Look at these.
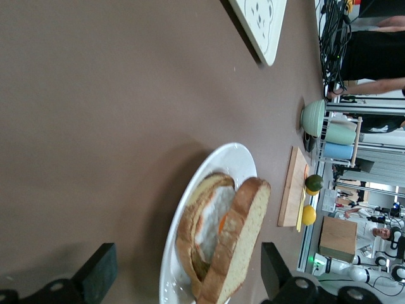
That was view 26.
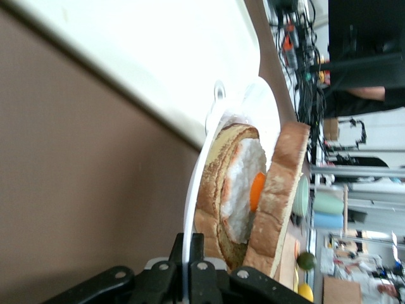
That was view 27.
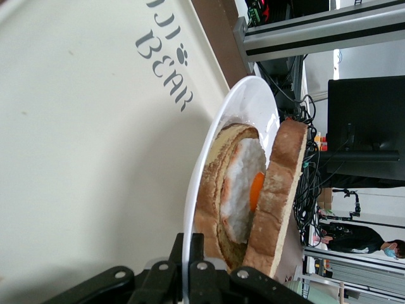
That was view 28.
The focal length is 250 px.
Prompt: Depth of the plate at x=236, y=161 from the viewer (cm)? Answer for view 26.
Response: 31.4 centimeters or so.

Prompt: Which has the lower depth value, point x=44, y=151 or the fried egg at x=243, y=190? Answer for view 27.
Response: Point x=44, y=151 is the nearer one.

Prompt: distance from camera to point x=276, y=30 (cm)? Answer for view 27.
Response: 62.7 centimeters from the camera.

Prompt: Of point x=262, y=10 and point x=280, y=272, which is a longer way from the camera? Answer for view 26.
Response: Point x=262, y=10, it's more distant.

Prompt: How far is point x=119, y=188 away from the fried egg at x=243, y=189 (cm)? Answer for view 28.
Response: Looks like 9.4 centimeters.

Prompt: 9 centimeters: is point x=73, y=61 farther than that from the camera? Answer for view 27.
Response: yes

